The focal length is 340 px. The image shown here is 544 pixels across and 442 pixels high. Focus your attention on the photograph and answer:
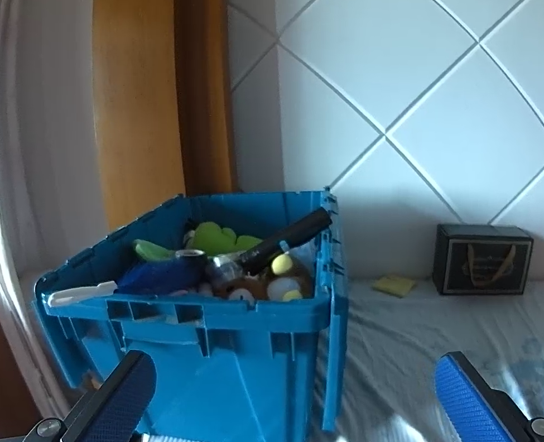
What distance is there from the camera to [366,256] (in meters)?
1.024

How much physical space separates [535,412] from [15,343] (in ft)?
5.585

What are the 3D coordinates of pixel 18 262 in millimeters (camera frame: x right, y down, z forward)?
(-1105, 144, 1187)

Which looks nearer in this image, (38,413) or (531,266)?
(531,266)

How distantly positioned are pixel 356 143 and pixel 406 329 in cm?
52.5

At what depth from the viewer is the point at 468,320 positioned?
0.733 m

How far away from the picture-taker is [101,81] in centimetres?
89.1

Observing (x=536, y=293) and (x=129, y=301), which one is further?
(x=536, y=293)

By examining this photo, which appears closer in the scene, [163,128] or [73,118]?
[163,128]

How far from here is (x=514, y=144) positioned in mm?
824

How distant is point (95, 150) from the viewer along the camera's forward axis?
1.184m

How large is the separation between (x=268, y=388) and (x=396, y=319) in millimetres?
509

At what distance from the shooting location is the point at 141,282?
40.1cm

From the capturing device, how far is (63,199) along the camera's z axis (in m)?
1.265

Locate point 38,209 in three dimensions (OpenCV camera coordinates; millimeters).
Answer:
(-1058, -80, 1302)

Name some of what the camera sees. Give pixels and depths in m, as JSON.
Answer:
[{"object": "black flashlight", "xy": [287, 241], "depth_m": 0.509}, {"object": "blue plastic crate", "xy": [214, 347], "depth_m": 0.369}, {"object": "black box", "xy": [483, 260], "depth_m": 0.810}]

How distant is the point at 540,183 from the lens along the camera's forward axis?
2.714 ft

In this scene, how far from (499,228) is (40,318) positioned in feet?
3.633
